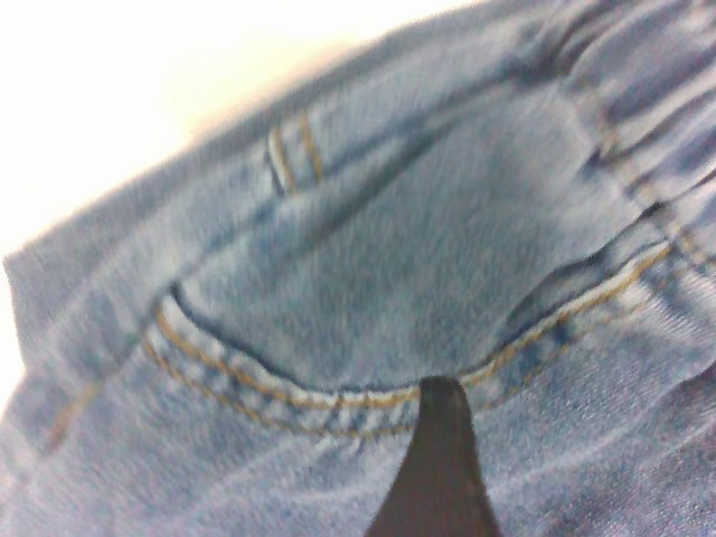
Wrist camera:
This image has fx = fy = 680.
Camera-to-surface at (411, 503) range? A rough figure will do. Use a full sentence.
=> The camera is separated from the surface at (411, 503) by 9 cm.
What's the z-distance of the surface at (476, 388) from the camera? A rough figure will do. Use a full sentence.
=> Looking through the camera, the surface at (476, 388) is about 17 cm away.
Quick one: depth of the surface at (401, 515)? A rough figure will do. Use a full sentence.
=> The distance from the camera to the surface at (401, 515) is 8 cm.
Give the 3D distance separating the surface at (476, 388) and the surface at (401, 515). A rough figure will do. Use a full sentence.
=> The distance from the surface at (476, 388) to the surface at (401, 515) is 9 cm.
